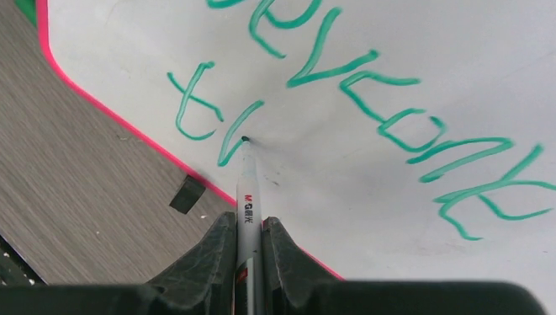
Q1. How far away does the surface at <473, 122> sit from the point where this was shot? Answer in a sentence.
A1. The surface at <473, 122> lies at roughly 13.2 centimeters from the camera.

Q2. What's the depth to the surface at <269, 71>? Answer in a sentence.
A2. Looking through the camera, the surface at <269, 71> is about 15.2 centimeters away.

Q3. So is the surface at <62, 50> further from the camera than 45 centimeters, would you say? (Y/N)
A3. N

Q4. Tell me if the surface at <345, 136> is nearer to the camera than 30 centimeters. (Y/N)
A4. Y

Q5. camera to the surface at <210, 181> distance pls
Answer in a sentence.
A5. The range from the camera to the surface at <210, 181> is 22.9 centimeters.

Q6. How far away does the surface at <12, 263> sit from the point where this was shot? Answer in a sentence.
A6. The depth of the surface at <12, 263> is 25.1 centimeters.

Q7. How far does the surface at <225, 198> sit from the surface at <62, 50>? Answer in a sentence.
A7. Measured in 3D, the distance from the surface at <62, 50> to the surface at <225, 198> is 12.6 centimeters.

Q8. Quick one: depth of the surface at <225, 198>? Answer in a sentence.
A8. Measured from the camera, the surface at <225, 198> is 23.8 centimeters away.

